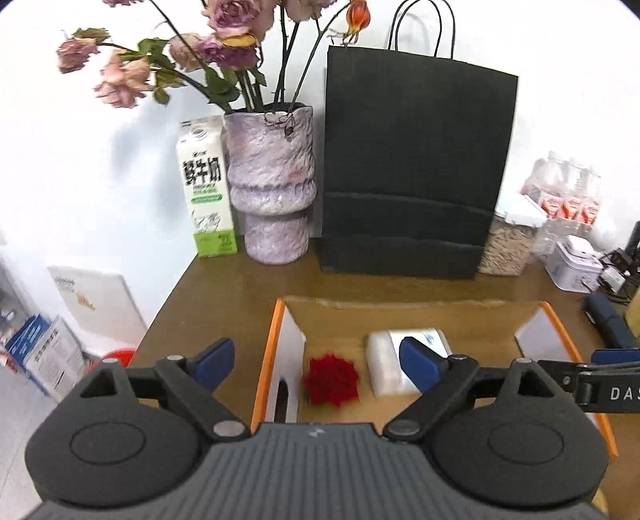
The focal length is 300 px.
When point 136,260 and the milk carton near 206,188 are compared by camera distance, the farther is point 136,260.
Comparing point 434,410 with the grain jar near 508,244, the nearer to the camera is point 434,410.
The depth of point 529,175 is 0.432 m.
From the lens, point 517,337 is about 0.332 m away.
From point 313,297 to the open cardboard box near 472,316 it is 0.218 m.
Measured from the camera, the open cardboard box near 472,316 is 0.313 m away.
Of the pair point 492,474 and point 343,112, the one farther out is point 343,112.
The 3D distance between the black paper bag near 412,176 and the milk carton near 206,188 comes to 0.306 m.
